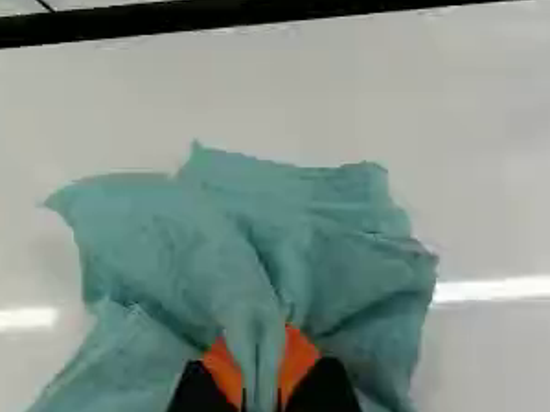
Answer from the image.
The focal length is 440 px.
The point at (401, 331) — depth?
Its depth is about 18.6 cm.

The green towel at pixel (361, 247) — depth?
Its depth is about 20.2 cm.

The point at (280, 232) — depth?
Its depth is about 19.7 cm.

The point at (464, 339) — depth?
Its depth is about 20.6 cm.

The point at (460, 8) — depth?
Its depth is about 33.8 cm.

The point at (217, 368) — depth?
Its depth is about 13.1 cm.

